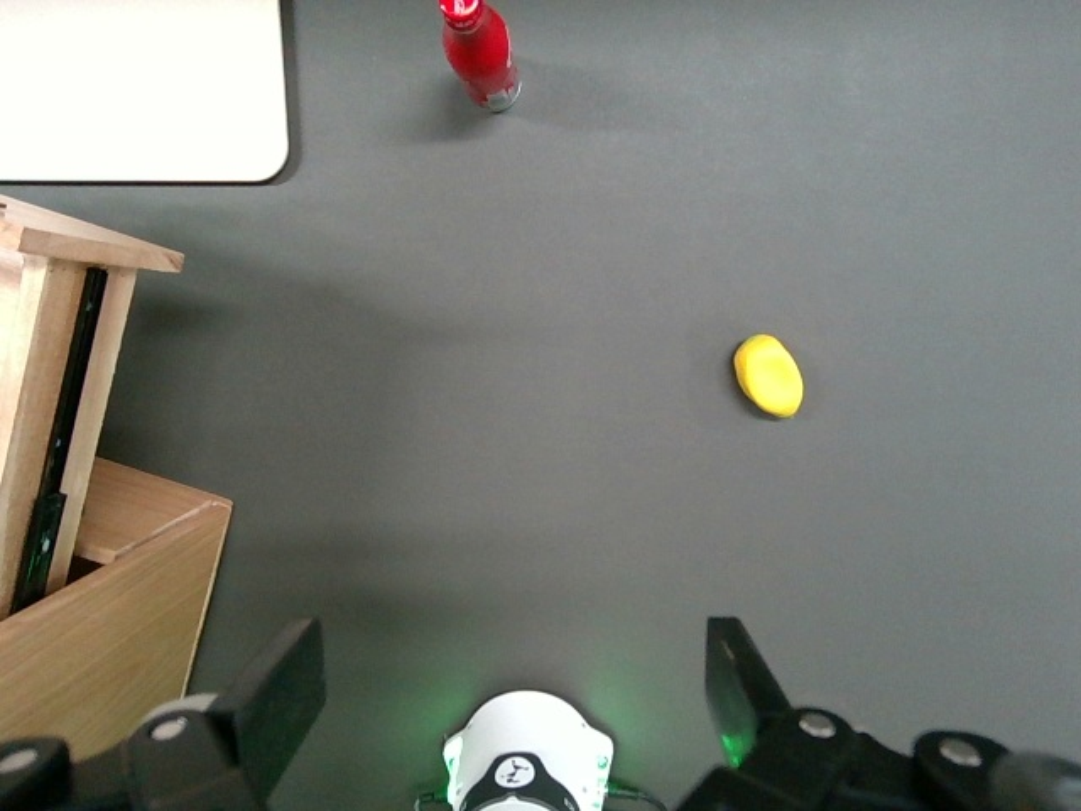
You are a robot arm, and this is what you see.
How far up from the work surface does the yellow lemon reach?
3 cm
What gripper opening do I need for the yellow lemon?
6 cm
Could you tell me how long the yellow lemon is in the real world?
8 cm
